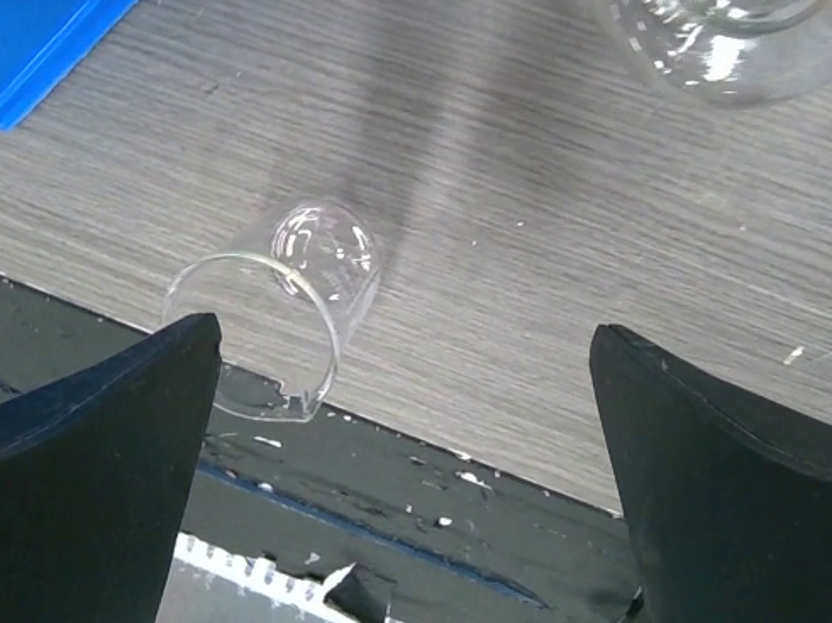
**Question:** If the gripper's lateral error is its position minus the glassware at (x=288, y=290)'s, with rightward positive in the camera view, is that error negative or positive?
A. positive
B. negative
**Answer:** A

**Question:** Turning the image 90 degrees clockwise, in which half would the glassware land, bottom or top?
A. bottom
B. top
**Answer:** B

